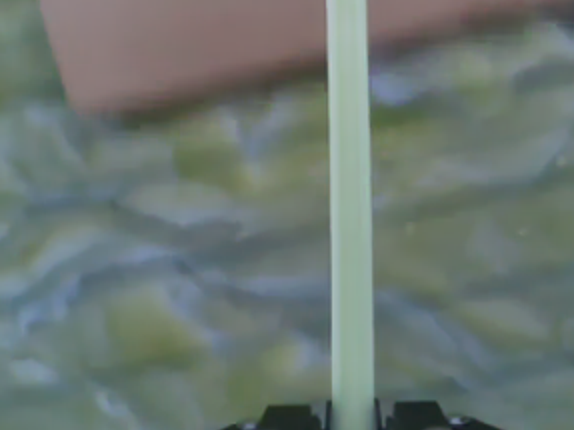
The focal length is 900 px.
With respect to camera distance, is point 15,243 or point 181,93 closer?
point 181,93

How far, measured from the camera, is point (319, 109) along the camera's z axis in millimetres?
336

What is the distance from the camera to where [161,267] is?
36.5cm

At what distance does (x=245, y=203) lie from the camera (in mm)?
354

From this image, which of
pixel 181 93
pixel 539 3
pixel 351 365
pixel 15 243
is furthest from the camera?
pixel 15 243

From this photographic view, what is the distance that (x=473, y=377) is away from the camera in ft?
1.224

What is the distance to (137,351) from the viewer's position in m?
0.378

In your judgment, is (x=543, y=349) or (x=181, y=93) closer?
(x=181, y=93)

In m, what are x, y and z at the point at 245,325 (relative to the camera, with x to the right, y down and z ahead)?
(-0.017, 0.044, 0.371)

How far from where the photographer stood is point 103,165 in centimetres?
35.3

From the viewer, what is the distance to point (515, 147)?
0.340 meters

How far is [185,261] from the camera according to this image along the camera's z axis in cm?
36.4

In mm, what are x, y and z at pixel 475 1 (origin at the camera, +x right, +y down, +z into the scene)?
(68, -77, 318)

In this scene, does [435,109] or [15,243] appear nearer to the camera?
[435,109]

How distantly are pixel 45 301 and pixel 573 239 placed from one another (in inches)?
8.32

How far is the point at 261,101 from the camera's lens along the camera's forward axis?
13.30 inches

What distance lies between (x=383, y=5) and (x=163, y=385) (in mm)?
179

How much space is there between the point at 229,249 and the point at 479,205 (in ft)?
0.328

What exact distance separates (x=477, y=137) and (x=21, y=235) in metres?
0.181

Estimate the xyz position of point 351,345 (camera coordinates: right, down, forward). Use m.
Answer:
(0.012, 0.024, 0.170)

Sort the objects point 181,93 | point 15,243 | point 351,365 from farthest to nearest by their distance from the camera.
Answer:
point 15,243, point 181,93, point 351,365

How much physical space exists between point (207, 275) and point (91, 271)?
4.5 centimetres
